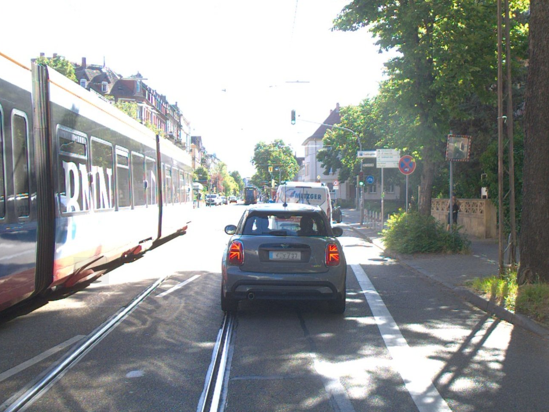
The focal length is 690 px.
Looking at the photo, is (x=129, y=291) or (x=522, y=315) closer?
(x=522, y=315)

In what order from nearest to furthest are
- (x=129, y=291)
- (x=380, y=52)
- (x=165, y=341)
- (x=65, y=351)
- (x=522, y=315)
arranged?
(x=65, y=351)
(x=165, y=341)
(x=522, y=315)
(x=129, y=291)
(x=380, y=52)

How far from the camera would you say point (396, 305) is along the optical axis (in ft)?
33.7

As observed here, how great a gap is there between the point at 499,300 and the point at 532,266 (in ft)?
3.52

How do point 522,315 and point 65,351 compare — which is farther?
point 522,315

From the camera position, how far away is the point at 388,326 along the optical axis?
8.48 meters

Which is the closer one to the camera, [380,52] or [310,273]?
[310,273]

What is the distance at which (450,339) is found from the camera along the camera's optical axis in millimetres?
7858

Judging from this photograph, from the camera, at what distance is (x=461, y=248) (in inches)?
765

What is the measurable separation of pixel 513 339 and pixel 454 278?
5.82m

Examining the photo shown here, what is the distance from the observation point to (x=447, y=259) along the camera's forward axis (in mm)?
18054

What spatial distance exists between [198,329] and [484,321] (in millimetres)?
3848

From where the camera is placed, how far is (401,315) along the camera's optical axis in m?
9.34

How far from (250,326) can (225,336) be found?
0.50 m

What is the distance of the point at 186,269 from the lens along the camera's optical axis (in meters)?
14.9

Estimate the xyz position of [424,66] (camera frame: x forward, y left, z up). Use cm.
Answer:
(1974, -433, 385)

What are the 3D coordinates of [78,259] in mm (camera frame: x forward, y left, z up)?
(10895, 3062, -797)

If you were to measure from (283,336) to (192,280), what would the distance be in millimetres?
5457

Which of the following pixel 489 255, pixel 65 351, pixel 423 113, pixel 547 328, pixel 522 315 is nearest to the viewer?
pixel 65 351

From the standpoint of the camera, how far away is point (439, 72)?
64.0 ft

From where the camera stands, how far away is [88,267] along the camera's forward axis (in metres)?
11.5

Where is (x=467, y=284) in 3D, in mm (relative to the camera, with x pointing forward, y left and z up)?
(12584, -3549, -1377)

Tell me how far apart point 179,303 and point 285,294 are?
2.01 m
